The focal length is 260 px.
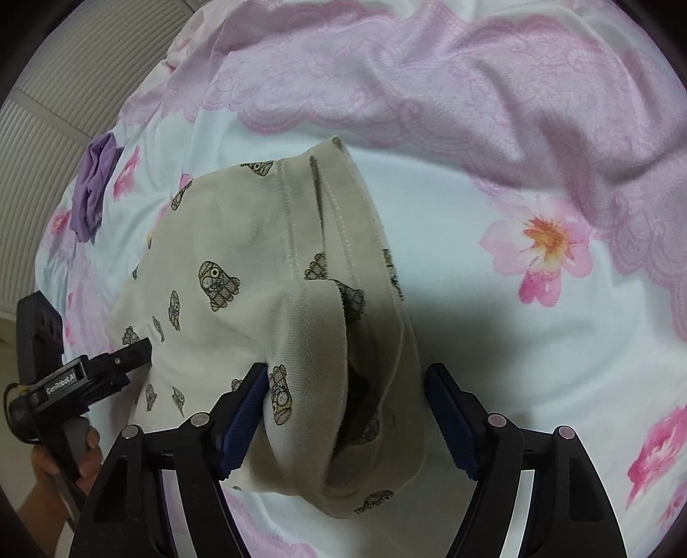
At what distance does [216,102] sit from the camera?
14.1cm

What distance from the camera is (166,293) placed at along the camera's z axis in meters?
0.134

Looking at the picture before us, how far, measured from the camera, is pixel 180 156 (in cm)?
18.6

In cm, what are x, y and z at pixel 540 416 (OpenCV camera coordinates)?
(8.3, 5.2, 8.3)

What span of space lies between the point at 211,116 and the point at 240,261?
0.134m

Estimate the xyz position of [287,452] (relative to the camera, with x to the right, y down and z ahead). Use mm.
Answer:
(-22, 57, 83)

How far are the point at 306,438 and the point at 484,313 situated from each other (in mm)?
82

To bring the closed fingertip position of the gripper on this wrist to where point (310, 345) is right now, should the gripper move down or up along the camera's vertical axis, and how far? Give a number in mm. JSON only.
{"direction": "up", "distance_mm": 20}

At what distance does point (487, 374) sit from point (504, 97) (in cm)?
11.7

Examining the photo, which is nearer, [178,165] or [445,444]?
[445,444]

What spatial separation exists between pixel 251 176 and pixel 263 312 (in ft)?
0.209

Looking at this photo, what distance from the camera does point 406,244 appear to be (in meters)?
0.104

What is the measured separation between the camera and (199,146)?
14.7 centimetres

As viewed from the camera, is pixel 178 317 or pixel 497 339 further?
pixel 178 317

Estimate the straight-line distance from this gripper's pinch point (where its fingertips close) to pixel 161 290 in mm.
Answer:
124

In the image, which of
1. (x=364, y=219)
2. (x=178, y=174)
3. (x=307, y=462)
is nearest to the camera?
(x=307, y=462)

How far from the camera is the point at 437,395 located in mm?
91

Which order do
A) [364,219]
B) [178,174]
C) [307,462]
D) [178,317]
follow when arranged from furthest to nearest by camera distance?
[178,174] > [178,317] > [364,219] > [307,462]

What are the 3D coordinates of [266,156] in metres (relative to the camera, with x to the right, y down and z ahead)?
(-0.046, -0.080, 0.132)

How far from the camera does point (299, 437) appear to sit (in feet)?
0.275

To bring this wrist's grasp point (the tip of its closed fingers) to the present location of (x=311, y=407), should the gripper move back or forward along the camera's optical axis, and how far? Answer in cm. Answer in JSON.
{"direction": "back", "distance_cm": 4.4}

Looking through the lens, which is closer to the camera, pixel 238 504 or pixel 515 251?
pixel 515 251

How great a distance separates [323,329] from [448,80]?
0.390 ft

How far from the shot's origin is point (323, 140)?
0.391ft

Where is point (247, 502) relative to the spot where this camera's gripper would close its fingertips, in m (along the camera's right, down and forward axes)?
(-0.071, 0.108, 0.005)

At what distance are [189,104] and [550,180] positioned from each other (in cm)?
31.1

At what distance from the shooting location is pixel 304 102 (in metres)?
0.114
